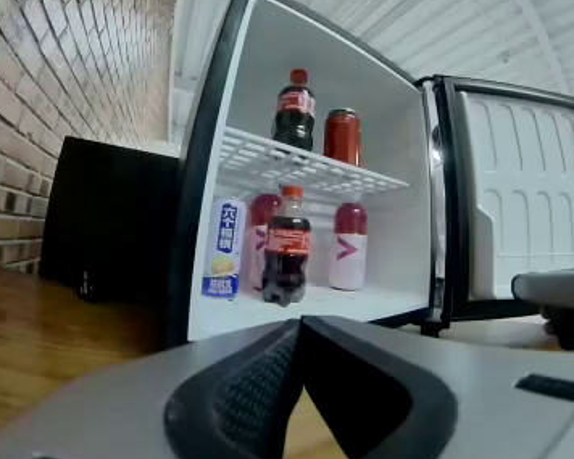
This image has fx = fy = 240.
In this picture, how far from the camera is the point at <352, 218>, in cm? 44.2 cm
depth check: the point at <181, 290> beyond the point at <418, 289>? No
Find the distance between the point at <403, 105> and the camera. [cm] 43.7 cm
depth check: the point at <199, 44> beyond the point at <123, 327>? Yes
How far back from the lens is the point at <118, 142>, in cm? 116.1 cm
